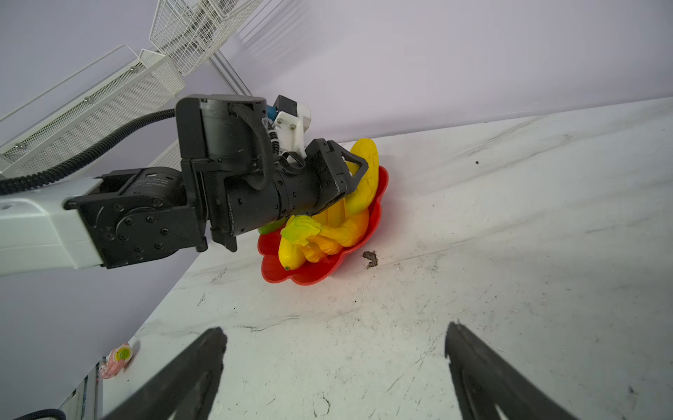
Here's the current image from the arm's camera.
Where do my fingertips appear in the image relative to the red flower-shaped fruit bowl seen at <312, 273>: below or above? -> Below
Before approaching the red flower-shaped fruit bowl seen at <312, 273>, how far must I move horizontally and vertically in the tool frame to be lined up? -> 0.03 m to the left, 0.15 m down
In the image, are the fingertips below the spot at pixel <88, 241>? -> Yes
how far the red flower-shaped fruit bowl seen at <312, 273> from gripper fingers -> About 0.25 m
